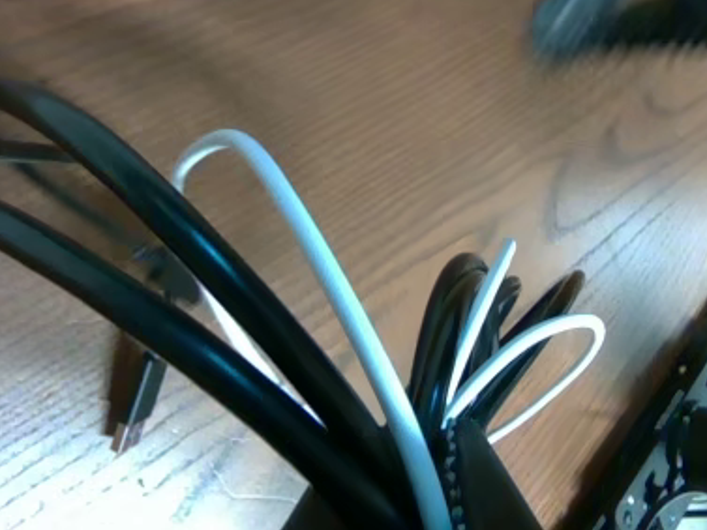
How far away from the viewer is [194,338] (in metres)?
0.071

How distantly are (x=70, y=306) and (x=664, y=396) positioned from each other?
1.389ft

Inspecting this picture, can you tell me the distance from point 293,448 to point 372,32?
294 mm

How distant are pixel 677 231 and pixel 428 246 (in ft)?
0.944

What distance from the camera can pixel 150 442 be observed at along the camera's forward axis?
26.0 cm

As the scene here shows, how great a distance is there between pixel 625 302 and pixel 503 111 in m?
0.187

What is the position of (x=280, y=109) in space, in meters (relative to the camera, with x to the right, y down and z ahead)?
(-0.034, -0.075, 0.294)

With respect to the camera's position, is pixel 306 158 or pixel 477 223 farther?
pixel 477 223

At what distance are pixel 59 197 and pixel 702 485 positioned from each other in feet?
1.427

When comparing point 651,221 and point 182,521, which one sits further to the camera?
point 651,221

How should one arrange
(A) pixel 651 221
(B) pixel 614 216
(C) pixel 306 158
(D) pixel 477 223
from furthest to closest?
1. (A) pixel 651 221
2. (B) pixel 614 216
3. (D) pixel 477 223
4. (C) pixel 306 158

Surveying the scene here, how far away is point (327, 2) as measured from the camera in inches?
12.15

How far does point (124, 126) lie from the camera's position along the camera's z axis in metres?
0.255

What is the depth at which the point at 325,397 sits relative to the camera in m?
0.074

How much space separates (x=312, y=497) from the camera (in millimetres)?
71

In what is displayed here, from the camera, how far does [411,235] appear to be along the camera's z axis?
337 mm

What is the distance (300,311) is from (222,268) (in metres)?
0.225

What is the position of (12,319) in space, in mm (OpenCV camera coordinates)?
(-122, 19, 234)

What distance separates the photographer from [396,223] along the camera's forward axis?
331mm

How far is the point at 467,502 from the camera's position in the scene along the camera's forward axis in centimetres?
6.8

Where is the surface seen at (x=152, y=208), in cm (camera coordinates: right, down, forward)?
(-2.4, -0.7, 7.5)

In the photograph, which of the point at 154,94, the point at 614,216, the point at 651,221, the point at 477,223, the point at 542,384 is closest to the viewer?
the point at 154,94

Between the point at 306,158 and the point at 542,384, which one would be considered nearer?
the point at 306,158
